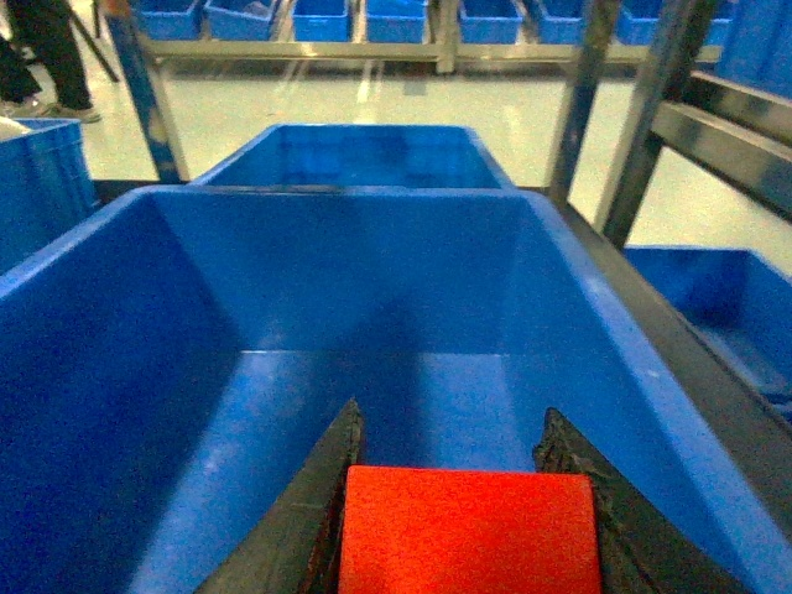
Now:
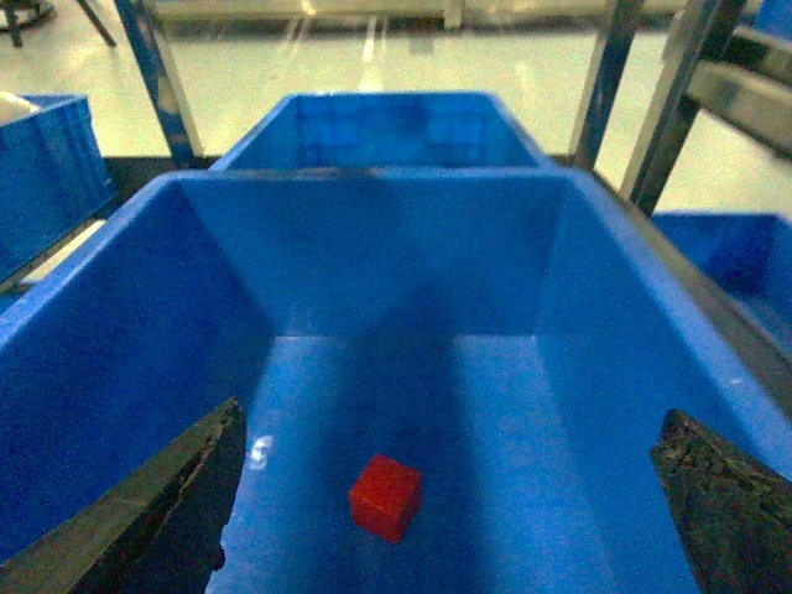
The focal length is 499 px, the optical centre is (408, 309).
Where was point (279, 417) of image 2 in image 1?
[238, 427]
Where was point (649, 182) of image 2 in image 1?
[619, 215]
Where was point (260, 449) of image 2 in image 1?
[216, 457]
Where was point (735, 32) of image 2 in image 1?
[693, 76]
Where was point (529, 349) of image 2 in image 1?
[491, 367]
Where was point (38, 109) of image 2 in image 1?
[30, 131]
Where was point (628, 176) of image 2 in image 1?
[600, 209]
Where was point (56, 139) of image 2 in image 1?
[45, 159]
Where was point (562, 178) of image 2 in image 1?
[517, 199]
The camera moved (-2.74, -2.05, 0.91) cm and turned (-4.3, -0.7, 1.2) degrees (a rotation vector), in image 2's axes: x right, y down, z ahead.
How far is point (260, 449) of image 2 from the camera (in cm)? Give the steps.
Same point in image 1: (216, 457)
Lens distortion: small
Without the rotation = (216, 457) rotated by (4.3, 0.7, -1.2) degrees = (229, 420)
Shift in x = 229 - 260 = -31 px
Pixels from centre = 229 - 408 = -179 px
Depth = (focal length × move right - pixels from centre × move ahead) / shift = (499 × (-2.74) - (-179) × 0.91) / (-31) = (-1367.26 - (-162.89)) / (-31) = -1204.37 / (-31) = 38.9 cm
